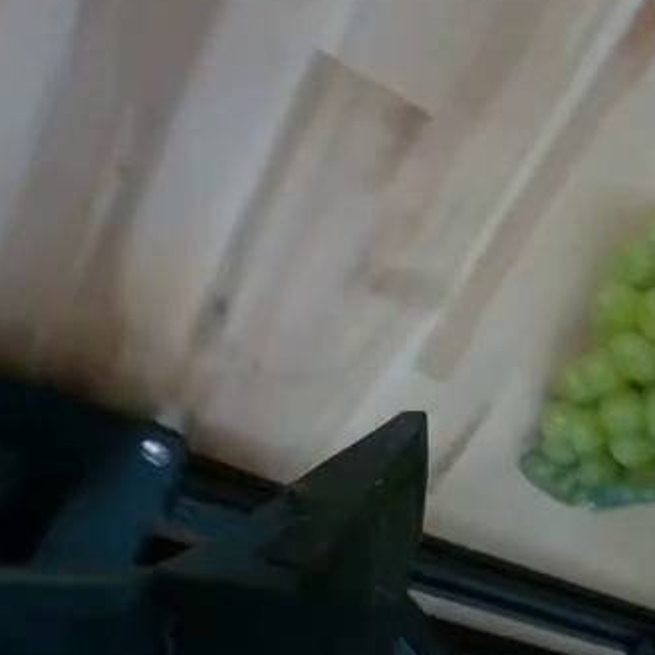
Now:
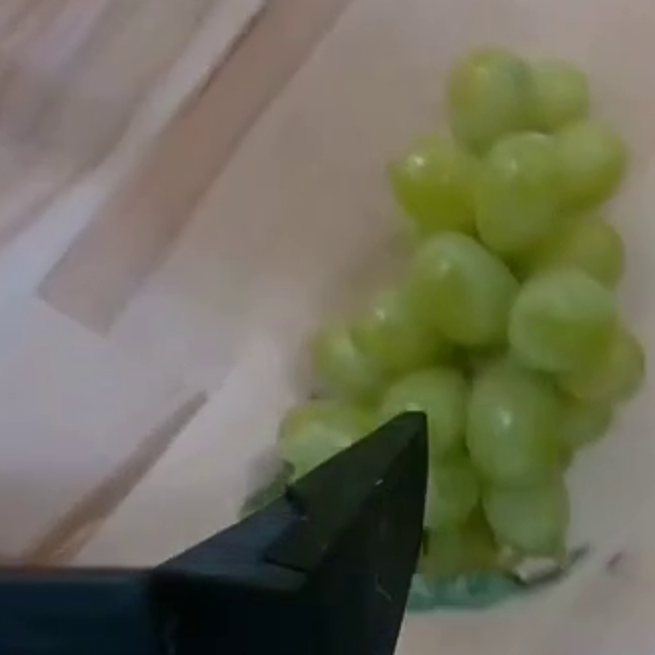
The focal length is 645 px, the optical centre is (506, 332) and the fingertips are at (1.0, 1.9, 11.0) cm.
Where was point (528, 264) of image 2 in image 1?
out of view
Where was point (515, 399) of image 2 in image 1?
out of view
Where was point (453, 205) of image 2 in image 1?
[627, 313]
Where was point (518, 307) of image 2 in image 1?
out of view
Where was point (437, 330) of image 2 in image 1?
[624, 376]
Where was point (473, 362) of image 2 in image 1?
[644, 388]
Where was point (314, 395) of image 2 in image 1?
[553, 398]
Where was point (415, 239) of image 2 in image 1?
[608, 332]
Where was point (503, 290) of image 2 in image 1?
out of view
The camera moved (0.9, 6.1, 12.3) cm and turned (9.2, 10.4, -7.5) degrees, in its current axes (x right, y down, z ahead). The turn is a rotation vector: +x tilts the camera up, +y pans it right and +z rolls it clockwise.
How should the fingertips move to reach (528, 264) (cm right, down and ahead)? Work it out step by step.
In image 1: out of view, so can't triangulate
Depth ~ 13.8 cm
Right of the camera = (x - centre x) * depth / focal length = (528 - 506) * 13.8 / 645 = 0.5 cm
Down from the camera = (y - centre y) * depth / focal length = (264 - 332) * 13.8 / 645 = -1.5 cm
Offset = (right, down, depth) - fingertips = (0.5, -1.5, 13.8) - (1.0, 1.9, 11.0) = (-0.5, -3.4, 2.8) cm
Would closing now pinch that exact spot? no
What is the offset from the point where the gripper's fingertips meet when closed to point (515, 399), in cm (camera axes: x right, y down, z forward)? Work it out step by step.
In image 1: out of view, so can't triangulate
Depth ~ 13.2 cm
Right of the camera = (x - centre x) * depth / focal length = (515 - 506) * 13.2 / 645 = 0.2 cm
Down from the camera = (y - centre y) * depth / focal length = (399 - 332) * 13.2 / 645 = 1.4 cm
Offset = (right, down, depth) - fingertips = (0.2, 1.4, 13.2) - (1.0, 1.9, 11.0) = (-0.8, -0.5, 2.2) cm
Would closing now pinch that exact spot? no
